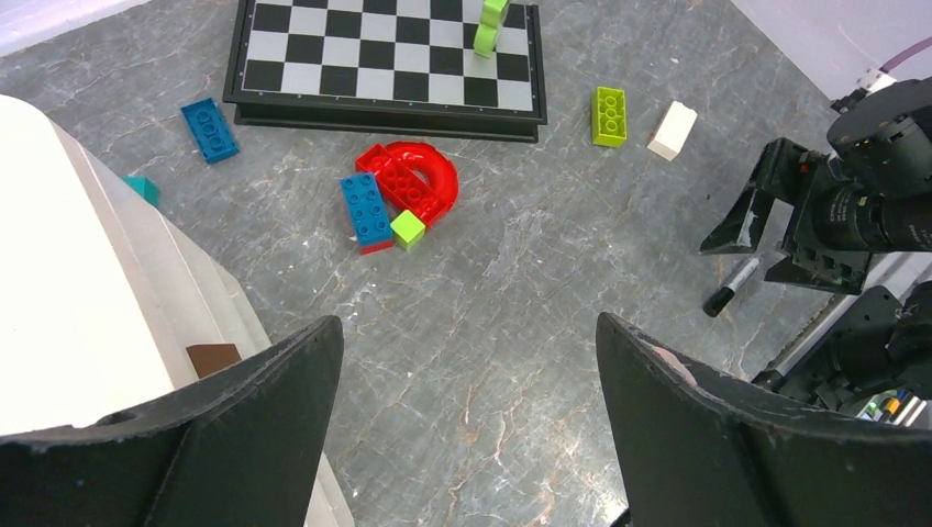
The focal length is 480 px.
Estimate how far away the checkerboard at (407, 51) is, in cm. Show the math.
Real span ≈ 29.4 cm
Edges: (245, 43), (534, 58)
Span in pixels = √((534 - 245)² + (58 - 43)²) = 289 px
Depth = focal length · real span / span in pixels = 480 · 29.4 / 289 = 48.8 cm
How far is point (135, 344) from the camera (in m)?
0.175
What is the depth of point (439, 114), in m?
0.470
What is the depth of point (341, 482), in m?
0.392
